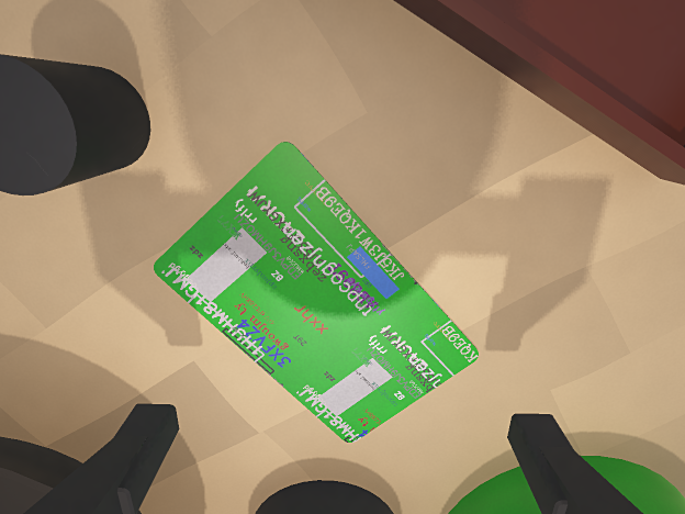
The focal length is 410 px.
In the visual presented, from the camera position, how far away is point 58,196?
110 millimetres

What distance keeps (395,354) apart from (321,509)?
2.31 inches

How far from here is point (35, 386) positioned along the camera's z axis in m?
0.133

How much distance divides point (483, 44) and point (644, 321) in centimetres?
9.4

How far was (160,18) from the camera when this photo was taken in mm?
95

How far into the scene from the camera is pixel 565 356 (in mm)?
127

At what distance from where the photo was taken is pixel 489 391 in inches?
5.20

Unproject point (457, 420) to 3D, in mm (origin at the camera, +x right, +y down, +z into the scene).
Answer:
(38, 54, 136)

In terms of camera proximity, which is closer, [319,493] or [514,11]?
[514,11]

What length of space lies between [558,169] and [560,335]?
5.0cm

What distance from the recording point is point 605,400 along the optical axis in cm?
13.3

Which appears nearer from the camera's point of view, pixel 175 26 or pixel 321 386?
pixel 175 26

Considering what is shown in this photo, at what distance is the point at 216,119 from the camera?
0.339 ft

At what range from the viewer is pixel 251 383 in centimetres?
13.2

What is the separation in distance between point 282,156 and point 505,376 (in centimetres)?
9.5

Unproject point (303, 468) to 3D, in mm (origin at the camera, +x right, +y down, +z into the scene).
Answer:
(-14, 74, 144)

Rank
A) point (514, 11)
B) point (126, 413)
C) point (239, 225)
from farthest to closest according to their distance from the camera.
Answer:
point (126, 413) > point (239, 225) > point (514, 11)

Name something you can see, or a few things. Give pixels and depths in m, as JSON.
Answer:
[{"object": "cylinder", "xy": [60, 123], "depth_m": 0.074}, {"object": "card", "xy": [315, 297], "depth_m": 0.120}]
